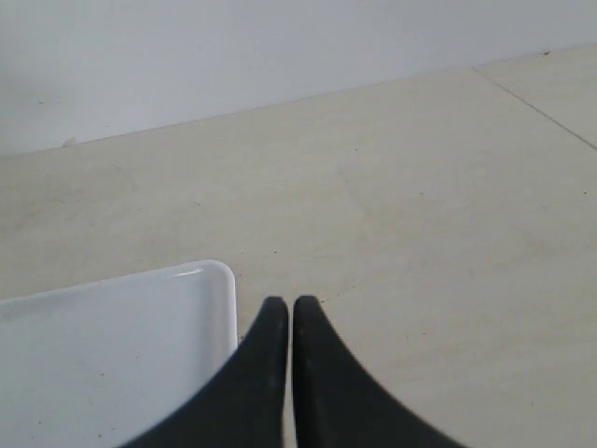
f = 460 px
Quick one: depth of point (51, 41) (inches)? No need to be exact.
about 22 in
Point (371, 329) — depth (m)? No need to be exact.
about 0.32 m
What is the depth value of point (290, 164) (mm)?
about 516 mm
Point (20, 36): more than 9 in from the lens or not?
yes
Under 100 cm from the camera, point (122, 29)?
yes
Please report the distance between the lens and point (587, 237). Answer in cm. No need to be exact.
about 36 cm
